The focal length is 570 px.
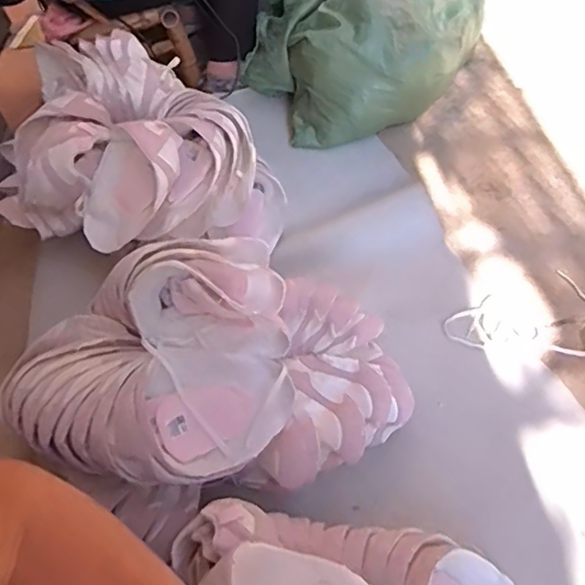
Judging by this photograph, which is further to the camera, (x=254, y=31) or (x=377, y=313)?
(x=254, y=31)

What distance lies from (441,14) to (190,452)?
1187mm

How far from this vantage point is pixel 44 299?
3.531 ft

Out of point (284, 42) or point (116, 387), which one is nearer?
point (116, 387)

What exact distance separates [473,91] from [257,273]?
3.046 feet

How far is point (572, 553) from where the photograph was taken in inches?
31.74

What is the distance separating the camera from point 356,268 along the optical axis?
1.088m

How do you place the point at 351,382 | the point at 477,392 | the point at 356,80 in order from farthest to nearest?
the point at 356,80
the point at 477,392
the point at 351,382

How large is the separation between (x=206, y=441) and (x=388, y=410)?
0.260m

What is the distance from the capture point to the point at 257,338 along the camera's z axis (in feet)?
2.611

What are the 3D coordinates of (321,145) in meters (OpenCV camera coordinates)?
(0.069, -0.350, 1.317)

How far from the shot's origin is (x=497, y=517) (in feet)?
2.594

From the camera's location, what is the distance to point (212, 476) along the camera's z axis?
731 millimetres

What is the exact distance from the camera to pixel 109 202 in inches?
38.79

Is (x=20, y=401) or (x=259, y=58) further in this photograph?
(x=259, y=58)

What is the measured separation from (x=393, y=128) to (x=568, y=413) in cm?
73.2

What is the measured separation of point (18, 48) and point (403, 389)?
5.240 feet

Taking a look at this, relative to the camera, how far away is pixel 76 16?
4.155 feet

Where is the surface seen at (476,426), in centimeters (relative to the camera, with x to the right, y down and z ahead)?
(28.1, 19.8, 89.3)

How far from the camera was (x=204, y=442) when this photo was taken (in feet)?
2.495

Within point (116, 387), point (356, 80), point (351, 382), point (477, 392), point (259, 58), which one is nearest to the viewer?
point (116, 387)

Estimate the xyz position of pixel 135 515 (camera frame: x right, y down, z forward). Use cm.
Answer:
(-19.5, 27.3, 78.1)

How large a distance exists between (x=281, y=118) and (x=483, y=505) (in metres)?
0.964
